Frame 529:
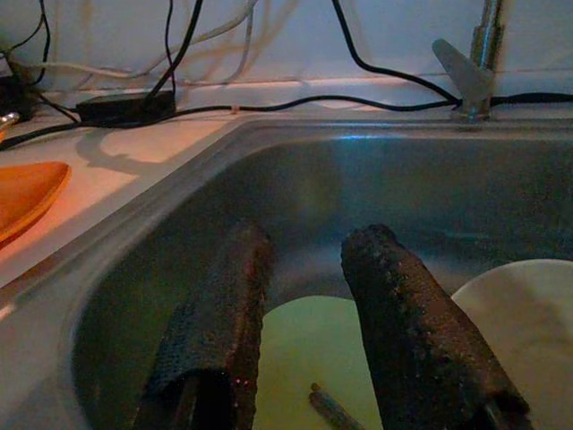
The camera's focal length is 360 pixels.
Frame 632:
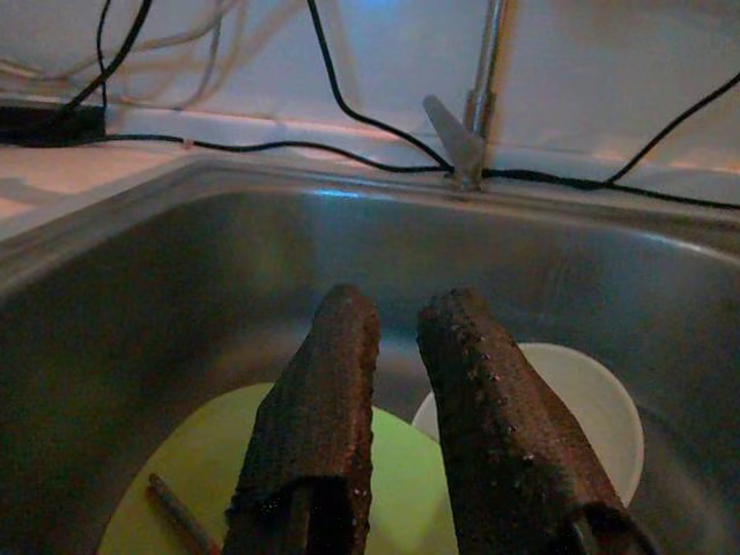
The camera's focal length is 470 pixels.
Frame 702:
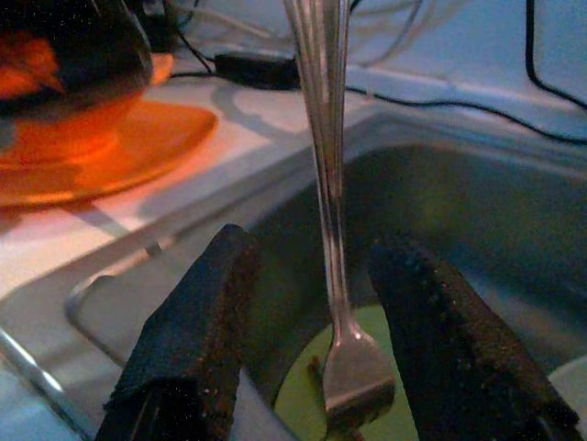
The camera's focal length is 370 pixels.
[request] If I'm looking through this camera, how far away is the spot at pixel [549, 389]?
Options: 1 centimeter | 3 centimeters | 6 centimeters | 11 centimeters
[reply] 6 centimeters
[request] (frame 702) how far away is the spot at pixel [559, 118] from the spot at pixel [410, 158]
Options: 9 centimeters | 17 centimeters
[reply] 17 centimeters
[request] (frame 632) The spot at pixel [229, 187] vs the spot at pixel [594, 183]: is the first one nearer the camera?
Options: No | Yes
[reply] Yes
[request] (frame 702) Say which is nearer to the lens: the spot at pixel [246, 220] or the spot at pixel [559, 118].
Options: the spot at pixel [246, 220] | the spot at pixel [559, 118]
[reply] the spot at pixel [246, 220]
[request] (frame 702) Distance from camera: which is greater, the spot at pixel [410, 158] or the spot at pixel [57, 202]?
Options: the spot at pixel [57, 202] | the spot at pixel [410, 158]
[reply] the spot at pixel [410, 158]
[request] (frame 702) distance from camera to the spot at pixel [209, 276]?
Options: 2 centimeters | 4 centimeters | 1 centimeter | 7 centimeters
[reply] 7 centimeters
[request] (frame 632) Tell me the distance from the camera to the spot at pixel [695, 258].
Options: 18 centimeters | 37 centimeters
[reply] 37 centimeters
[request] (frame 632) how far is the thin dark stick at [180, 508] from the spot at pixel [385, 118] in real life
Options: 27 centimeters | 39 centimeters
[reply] 39 centimeters
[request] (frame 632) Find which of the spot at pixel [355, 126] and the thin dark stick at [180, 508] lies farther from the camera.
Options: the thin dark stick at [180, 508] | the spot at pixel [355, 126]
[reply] the spot at pixel [355, 126]
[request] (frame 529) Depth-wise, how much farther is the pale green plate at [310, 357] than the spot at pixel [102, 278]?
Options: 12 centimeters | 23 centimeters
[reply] 12 centimeters
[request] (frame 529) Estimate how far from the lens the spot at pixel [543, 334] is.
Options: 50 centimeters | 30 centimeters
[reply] 30 centimeters
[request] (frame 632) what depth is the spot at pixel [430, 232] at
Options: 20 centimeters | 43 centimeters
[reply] 43 centimeters
